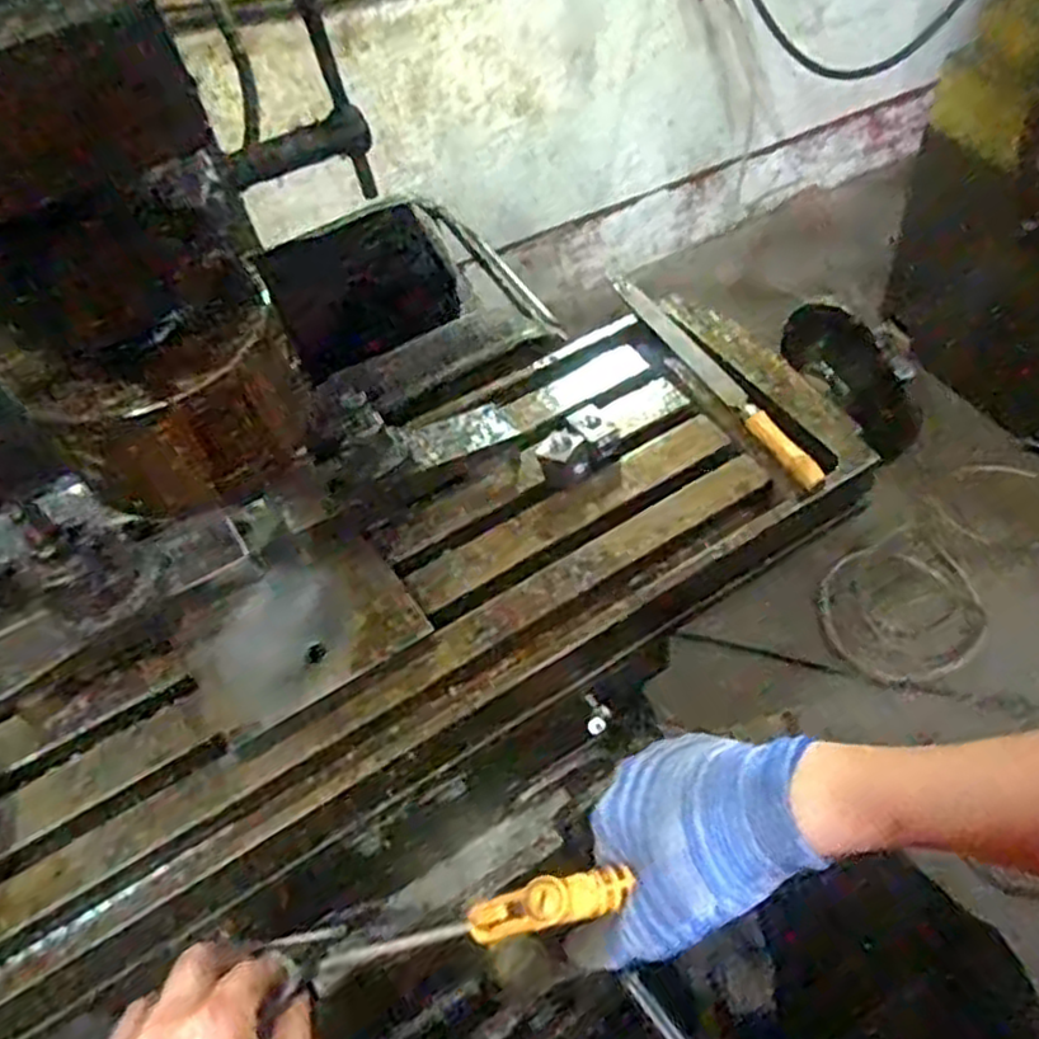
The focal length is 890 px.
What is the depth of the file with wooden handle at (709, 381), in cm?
68.1
